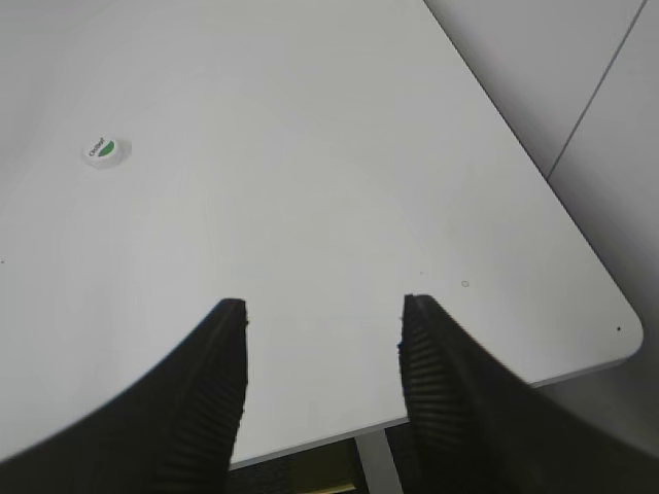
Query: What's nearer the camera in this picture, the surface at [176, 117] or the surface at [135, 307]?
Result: That's the surface at [135, 307].
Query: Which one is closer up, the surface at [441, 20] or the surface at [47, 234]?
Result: The surface at [47, 234] is in front.
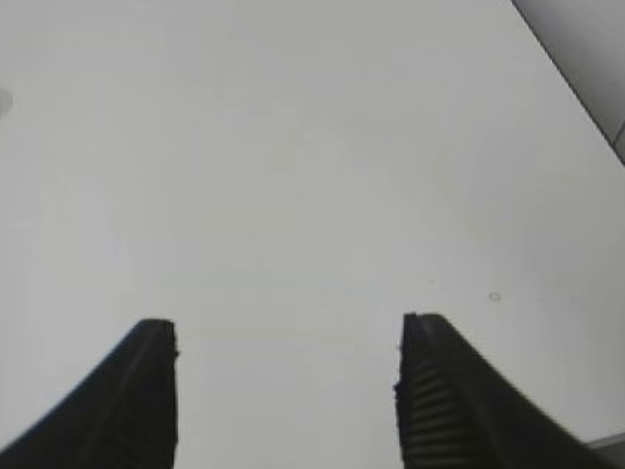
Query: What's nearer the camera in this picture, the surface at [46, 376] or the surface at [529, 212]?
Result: That's the surface at [46, 376].
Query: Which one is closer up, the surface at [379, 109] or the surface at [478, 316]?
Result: The surface at [478, 316] is in front.
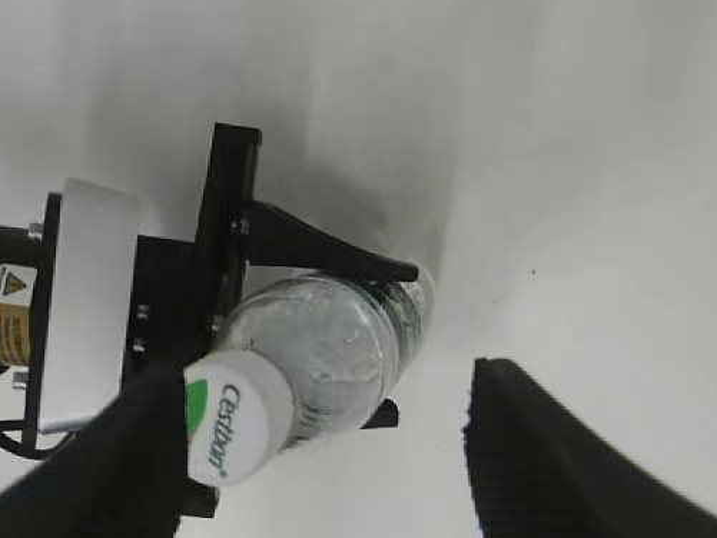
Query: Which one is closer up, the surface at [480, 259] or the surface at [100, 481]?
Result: The surface at [100, 481] is in front.
